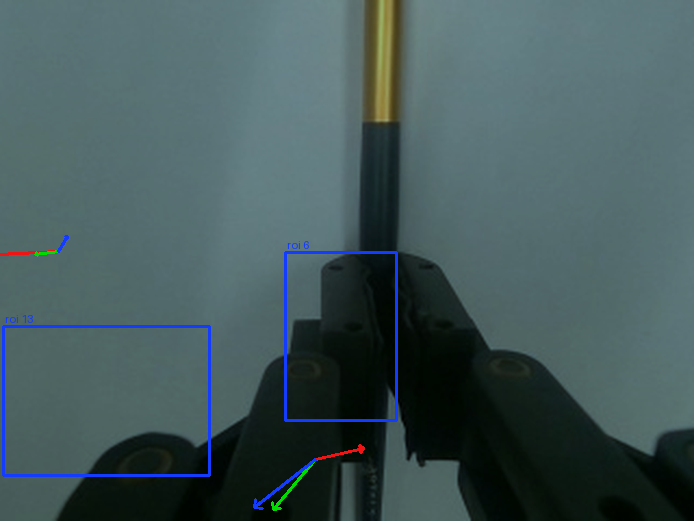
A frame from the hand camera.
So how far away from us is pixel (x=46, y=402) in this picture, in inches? 4.5 in
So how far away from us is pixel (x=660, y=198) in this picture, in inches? 4.0 in
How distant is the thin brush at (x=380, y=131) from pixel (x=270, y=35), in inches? 1.1 in
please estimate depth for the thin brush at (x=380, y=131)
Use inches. 3.7 in
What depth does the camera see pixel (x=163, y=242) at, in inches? 4.1 in
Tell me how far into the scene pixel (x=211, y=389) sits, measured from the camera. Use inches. 4.5 in
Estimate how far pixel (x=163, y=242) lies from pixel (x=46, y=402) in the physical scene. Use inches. 2.1 in
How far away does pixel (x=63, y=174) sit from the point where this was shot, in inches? 3.9 in
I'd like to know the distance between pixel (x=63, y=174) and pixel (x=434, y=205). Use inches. 3.2 in
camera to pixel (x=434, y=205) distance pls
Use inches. 4.0 in
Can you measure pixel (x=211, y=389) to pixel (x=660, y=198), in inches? 4.4 in
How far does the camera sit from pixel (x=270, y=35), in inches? 3.7 in
